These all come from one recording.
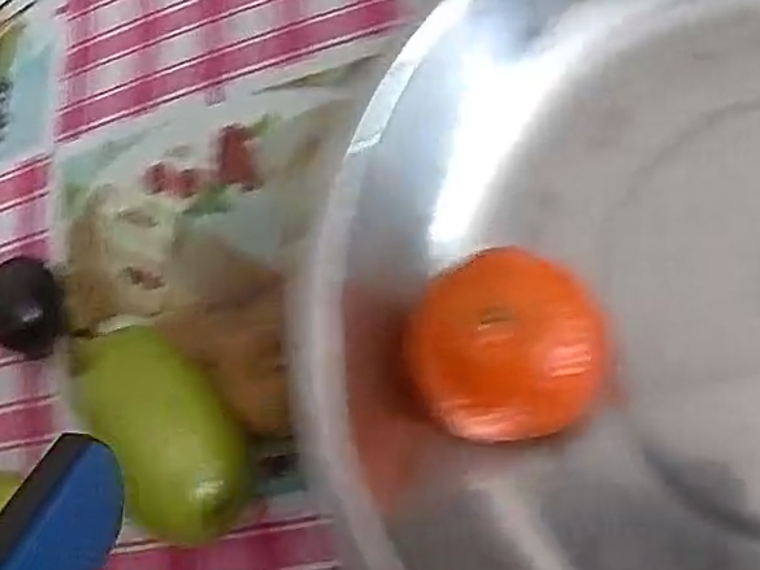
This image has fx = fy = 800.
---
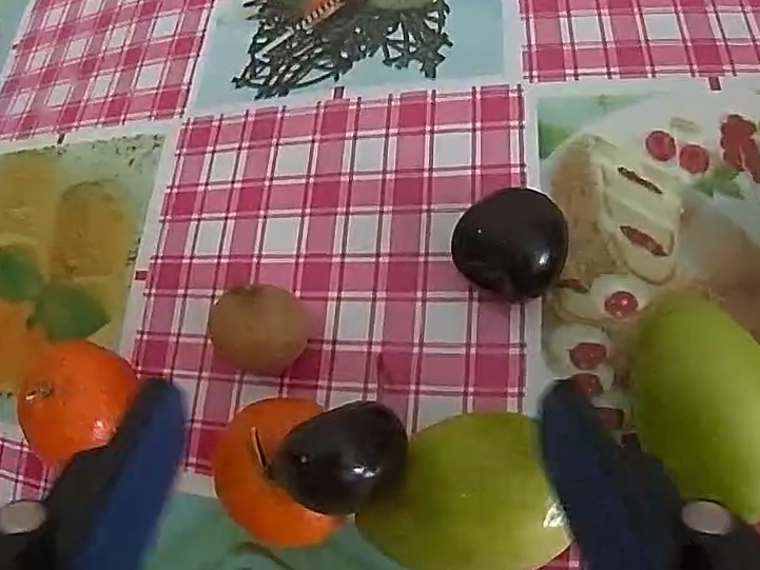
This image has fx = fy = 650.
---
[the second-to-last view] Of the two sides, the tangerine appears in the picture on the right.
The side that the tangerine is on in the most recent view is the left.
